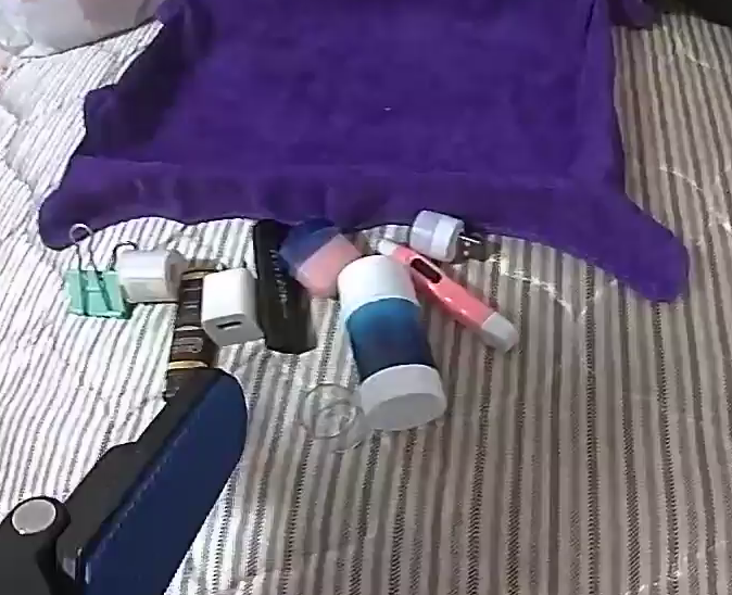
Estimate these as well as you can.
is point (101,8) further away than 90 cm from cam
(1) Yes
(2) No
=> (2) No
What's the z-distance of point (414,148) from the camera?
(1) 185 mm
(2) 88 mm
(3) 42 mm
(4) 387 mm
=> (4) 387 mm
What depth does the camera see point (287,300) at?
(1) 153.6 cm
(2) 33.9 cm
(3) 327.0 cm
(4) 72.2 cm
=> (2) 33.9 cm
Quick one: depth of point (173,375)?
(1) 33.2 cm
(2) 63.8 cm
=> (1) 33.2 cm
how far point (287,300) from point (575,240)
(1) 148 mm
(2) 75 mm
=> (1) 148 mm
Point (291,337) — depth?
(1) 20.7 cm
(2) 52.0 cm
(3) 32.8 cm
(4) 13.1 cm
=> (3) 32.8 cm
